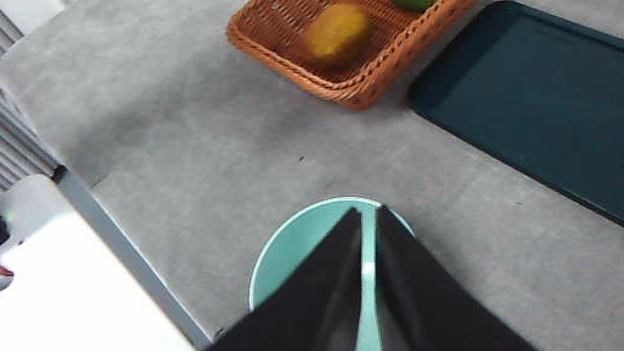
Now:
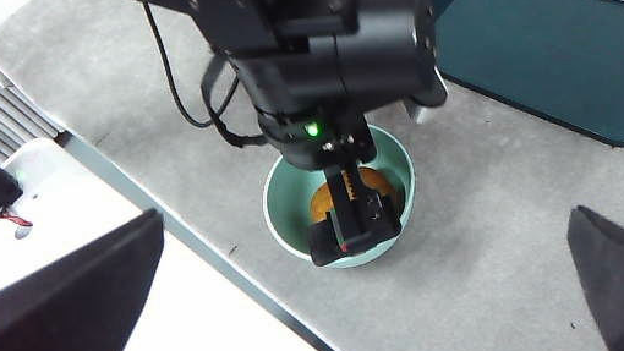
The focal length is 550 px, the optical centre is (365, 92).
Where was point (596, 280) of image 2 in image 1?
on the gripper
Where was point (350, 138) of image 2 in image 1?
moved
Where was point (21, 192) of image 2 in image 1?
[7, 236]
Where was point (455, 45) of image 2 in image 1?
[488, 107]
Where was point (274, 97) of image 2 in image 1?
moved
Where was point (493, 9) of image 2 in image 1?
[534, 67]
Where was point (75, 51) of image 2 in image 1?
[84, 80]
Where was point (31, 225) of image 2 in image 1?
[12, 275]
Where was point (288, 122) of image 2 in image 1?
moved
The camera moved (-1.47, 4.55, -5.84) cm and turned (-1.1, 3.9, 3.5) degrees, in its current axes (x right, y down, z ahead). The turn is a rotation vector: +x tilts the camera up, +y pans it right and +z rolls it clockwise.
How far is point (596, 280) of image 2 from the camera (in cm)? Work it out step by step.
Same point in image 1: it moves with the camera, so can't triangulate
Depth by eye ≈ 10.9 cm
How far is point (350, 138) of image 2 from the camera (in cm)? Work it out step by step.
Same point in image 1: it moved, so can't triangulate
Depth by eye ≈ 34.3 cm
